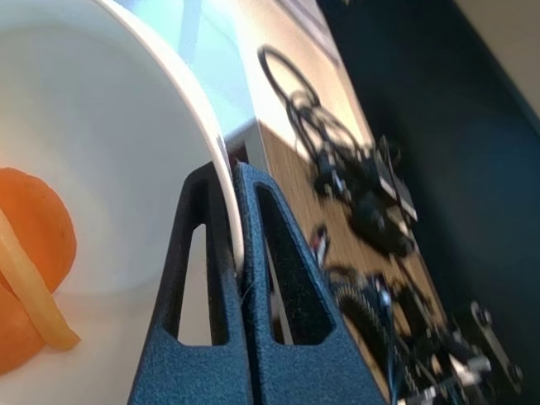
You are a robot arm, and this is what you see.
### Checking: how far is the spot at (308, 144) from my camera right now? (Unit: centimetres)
About 56.4 cm.

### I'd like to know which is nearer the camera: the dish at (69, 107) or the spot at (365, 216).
The dish at (69, 107).

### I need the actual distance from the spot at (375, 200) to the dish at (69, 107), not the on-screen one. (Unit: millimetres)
About 471 mm.

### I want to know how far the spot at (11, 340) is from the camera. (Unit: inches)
About 5.6 in.

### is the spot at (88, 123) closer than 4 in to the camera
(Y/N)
N.

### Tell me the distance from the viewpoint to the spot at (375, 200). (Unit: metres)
About 0.583 m.

